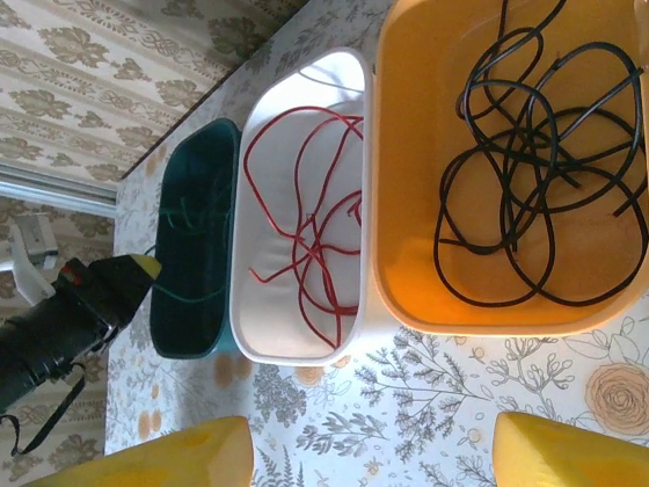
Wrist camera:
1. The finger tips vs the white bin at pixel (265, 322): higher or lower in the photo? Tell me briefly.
In the photo, the finger tips appear lower than the white bin at pixel (265, 322).
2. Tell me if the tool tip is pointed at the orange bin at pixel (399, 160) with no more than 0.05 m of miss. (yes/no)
yes
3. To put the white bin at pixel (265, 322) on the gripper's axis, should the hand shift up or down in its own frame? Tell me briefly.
The gripper should go down.
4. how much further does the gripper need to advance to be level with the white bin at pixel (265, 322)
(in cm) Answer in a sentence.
The white bin at pixel (265, 322) lies ahead of the gripper tips, along the gripper axis, by 27.7 cm.
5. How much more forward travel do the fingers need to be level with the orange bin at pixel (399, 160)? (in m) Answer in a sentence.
The forward distance from the fingertips along the approach axis to the orange bin at pixel (399, 160) is 0.248 m.
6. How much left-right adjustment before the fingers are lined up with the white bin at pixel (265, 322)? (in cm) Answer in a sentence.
Compared with the fingertips, the white bin at pixel (265, 322) sits off to the side by 9.0 cm left.
